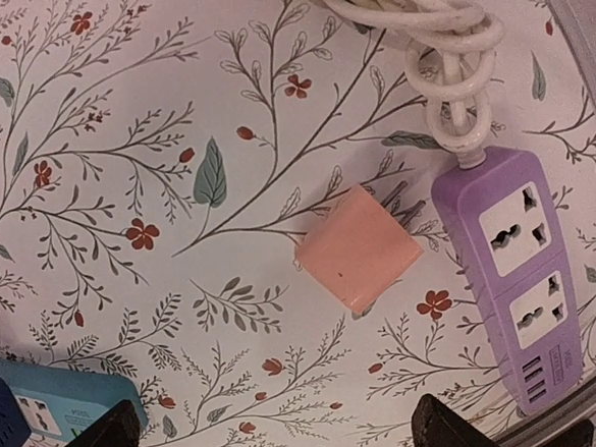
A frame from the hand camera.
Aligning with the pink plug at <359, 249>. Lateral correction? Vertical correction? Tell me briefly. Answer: About 3.5 cm to the right and 2.6 cm up.
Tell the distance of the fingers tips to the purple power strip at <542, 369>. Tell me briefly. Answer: Estimated at 16.3 cm.
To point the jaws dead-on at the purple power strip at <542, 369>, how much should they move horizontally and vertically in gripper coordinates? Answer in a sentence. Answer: To center the purple power strip at <542, 369> on the tool axis, the gripper moves 15.3 cm to the right and 4.0 cm down.
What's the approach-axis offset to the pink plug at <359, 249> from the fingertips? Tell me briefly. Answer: 6.3 cm from the fingertips.
